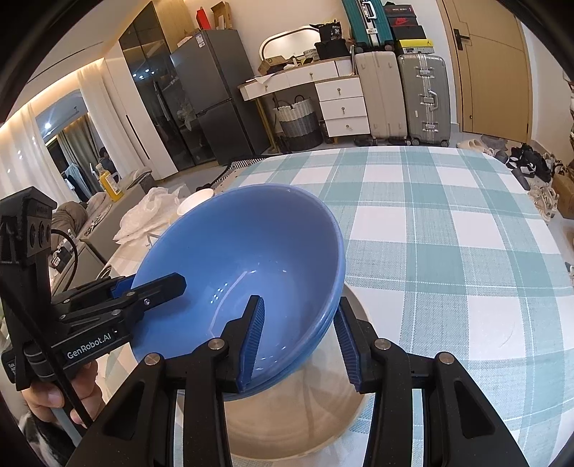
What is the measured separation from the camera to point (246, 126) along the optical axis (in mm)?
1952

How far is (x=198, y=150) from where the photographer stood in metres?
2.48

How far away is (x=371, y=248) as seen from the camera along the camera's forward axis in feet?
0.96

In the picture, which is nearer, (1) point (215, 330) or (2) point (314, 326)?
(2) point (314, 326)

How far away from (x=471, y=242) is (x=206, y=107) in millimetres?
2504

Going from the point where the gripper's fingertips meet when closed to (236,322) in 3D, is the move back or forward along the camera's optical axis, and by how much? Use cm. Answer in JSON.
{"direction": "back", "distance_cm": 3.7}

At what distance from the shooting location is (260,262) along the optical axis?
0.690 feet

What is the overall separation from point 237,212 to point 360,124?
1852mm

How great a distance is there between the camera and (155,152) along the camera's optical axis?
2.63 meters

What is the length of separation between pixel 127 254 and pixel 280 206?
925 millimetres

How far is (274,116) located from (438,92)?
5.249 ft

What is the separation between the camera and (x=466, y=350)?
0.513ft

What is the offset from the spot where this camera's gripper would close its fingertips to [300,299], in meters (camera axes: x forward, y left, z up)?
(0.042, -0.002, -0.004)

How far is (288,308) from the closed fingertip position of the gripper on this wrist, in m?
0.05

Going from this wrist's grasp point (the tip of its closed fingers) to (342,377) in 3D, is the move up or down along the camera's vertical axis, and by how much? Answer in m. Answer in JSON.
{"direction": "down", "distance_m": 0.081}

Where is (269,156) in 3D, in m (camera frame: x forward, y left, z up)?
(2.111, 0.276, 0.937)

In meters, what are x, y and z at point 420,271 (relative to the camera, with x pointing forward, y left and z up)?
(0.242, -0.153, -0.029)

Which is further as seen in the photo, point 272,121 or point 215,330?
point 272,121

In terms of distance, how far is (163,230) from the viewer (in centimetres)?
76.9

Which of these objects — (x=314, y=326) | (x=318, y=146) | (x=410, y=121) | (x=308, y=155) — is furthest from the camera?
(x=318, y=146)

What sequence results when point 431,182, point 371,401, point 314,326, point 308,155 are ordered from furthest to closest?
point 308,155
point 431,182
point 371,401
point 314,326

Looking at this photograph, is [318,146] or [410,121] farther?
[318,146]

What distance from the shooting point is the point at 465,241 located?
245 millimetres

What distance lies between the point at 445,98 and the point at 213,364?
77.73 inches

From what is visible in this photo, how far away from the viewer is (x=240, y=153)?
2.21 metres

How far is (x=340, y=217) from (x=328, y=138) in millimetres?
1894

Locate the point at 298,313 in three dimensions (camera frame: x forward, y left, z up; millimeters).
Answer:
(165, -1, -51)
